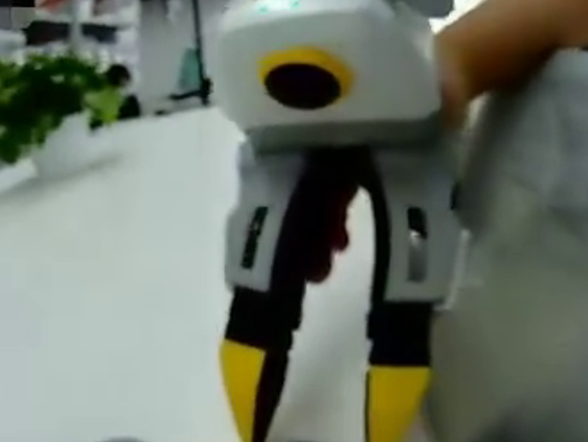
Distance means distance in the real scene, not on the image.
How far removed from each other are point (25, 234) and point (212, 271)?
1.045 ft

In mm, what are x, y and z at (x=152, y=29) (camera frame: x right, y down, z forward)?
(-1725, -2449, 4072)

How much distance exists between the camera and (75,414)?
15.6 centimetres

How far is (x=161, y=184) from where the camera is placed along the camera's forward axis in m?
0.541

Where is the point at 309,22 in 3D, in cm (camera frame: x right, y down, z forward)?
(0.4, -5.3, 9.0)

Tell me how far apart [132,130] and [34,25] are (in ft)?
6.753

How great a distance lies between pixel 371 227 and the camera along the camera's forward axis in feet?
1.162

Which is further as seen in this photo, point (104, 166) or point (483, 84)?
point (104, 166)

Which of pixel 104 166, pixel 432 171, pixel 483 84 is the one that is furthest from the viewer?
pixel 104 166

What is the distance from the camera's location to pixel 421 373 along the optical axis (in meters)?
0.114

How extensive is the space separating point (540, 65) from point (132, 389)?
0.305m

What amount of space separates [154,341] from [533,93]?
10.98 inches

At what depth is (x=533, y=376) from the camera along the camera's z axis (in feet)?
0.487

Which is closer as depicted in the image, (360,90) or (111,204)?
(360,90)

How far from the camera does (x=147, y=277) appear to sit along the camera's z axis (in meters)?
0.286

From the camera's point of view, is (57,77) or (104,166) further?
(104,166)

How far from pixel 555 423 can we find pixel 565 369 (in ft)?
0.084

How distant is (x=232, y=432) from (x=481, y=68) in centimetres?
23.7

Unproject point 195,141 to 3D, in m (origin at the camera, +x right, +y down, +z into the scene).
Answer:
(-0.234, -0.194, 0.873)

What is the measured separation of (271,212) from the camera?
149mm

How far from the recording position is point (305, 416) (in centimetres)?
15.8

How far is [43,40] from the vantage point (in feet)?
8.024

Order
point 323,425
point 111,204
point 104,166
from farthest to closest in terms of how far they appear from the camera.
point 104,166
point 111,204
point 323,425
